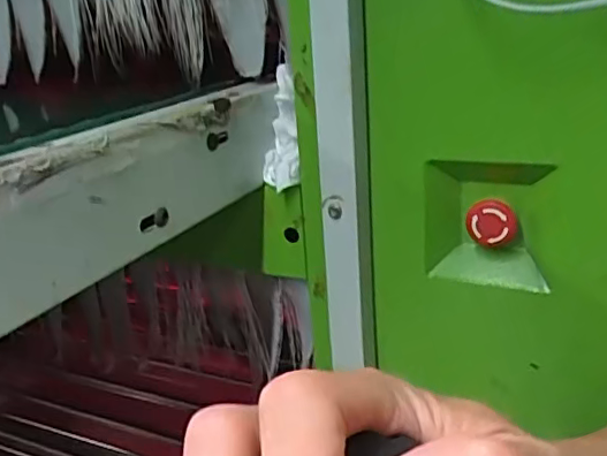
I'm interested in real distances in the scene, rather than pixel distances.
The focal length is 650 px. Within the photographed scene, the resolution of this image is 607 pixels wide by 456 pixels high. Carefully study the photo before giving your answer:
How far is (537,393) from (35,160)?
0.409m

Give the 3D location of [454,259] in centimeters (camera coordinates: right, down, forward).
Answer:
(12.4, 2.6, 53.6)

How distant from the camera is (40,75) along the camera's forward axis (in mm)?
686

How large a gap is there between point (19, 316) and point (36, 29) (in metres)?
0.441

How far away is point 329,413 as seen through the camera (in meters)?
0.163

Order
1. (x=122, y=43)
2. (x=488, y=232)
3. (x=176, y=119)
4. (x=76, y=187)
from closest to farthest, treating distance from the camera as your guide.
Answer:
1. (x=76, y=187)
2. (x=176, y=119)
3. (x=488, y=232)
4. (x=122, y=43)

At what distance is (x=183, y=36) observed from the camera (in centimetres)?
59.6

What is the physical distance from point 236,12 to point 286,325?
0.996ft

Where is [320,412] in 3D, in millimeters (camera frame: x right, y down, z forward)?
(4, 46, 162)

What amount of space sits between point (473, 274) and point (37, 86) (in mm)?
489

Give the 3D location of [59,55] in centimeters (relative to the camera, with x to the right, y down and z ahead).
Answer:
(-26.0, -18.3, 69.4)

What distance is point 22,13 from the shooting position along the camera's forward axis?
682mm

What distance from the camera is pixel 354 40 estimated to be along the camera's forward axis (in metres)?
0.513

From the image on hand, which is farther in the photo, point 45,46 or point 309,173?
point 45,46

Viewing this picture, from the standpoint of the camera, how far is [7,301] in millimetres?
346

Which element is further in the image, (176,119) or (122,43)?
(122,43)

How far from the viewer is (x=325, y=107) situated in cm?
55.3

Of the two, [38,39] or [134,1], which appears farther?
[38,39]

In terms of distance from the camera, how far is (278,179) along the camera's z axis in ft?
1.859

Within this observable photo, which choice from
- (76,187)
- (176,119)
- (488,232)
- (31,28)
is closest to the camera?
(76,187)

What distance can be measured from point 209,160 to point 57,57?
30.9cm

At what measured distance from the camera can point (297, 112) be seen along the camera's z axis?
21.29 inches

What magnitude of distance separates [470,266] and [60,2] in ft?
1.561
